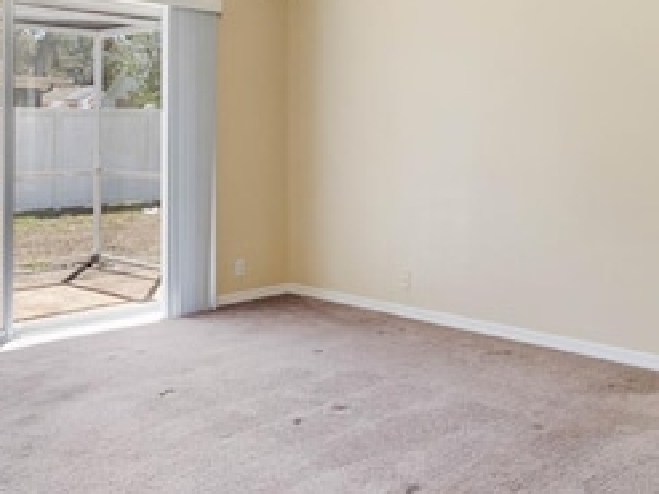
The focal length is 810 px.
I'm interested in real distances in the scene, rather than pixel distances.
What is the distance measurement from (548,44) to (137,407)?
309 centimetres

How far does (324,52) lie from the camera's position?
20.1ft

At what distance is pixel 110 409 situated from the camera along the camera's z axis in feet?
13.3

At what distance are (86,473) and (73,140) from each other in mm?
2952

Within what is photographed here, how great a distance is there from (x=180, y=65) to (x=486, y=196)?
93.0 inches

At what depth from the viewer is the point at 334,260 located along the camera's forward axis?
20.8 feet

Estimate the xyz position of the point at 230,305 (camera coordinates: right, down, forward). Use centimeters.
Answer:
(-74, 41, 622)

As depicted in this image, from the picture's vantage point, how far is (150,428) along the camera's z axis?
12.5 ft

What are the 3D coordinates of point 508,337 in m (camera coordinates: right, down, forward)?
(1.13, 0.55, 5.23)

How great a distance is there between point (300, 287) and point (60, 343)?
2032 millimetres

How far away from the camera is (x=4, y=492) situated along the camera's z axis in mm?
3183

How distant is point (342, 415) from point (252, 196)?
2.74 metres

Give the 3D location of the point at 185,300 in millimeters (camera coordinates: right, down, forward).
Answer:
(-1036, 357, 5968)

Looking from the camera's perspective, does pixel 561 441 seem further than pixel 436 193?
No

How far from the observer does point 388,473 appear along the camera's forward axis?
3.33 meters

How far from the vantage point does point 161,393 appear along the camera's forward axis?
14.0 feet

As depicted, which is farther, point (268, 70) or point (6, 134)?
point (268, 70)

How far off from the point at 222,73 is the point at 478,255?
92.7 inches

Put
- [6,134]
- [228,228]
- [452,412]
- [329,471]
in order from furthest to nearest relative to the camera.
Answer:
1. [228,228]
2. [6,134]
3. [452,412]
4. [329,471]

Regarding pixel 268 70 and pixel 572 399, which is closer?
pixel 572 399

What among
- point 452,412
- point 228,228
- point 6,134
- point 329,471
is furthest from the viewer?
point 228,228

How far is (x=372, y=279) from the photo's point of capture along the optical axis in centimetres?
607

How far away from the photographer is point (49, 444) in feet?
11.9
